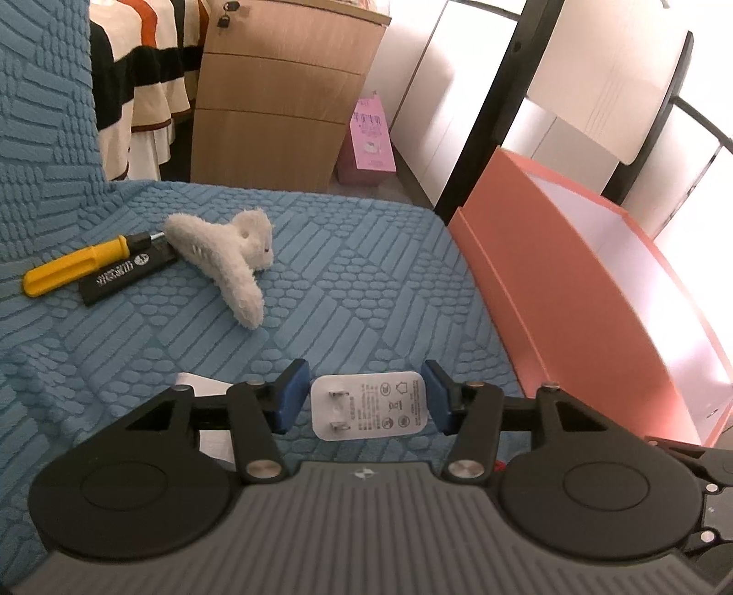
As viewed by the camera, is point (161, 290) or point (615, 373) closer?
point (615, 373)

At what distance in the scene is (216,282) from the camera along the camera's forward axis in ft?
0.735

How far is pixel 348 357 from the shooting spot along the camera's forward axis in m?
0.235

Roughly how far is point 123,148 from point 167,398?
416 mm

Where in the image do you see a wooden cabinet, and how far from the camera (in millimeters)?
[284,91], 716 millimeters

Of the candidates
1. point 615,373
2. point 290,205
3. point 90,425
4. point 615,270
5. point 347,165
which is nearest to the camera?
point 90,425

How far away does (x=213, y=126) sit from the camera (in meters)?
0.729

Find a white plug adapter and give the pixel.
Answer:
[370,406]

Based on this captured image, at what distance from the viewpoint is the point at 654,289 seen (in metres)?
0.373

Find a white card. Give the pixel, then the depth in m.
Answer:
(202, 384), 0.163 m

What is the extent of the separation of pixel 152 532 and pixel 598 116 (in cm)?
53.3

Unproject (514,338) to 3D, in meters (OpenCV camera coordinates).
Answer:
(0.131, 0.045, 0.281)

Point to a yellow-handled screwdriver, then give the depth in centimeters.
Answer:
(77, 265), 18.3 centimeters

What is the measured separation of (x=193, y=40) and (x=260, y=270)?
0.768 meters

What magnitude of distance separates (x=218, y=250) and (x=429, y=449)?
192 mm

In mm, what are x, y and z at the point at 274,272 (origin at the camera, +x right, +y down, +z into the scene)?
(-72, -12, 264)

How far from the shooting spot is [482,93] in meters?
0.844

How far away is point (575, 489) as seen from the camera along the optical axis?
4.7cm

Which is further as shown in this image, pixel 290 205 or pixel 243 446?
pixel 290 205

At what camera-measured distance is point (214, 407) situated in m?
0.089

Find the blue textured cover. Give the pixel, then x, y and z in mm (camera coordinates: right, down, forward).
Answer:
[366,275], at (0, -10, 292)

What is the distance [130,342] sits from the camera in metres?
0.185

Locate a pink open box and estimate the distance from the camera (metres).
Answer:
[573,293], 0.227 metres
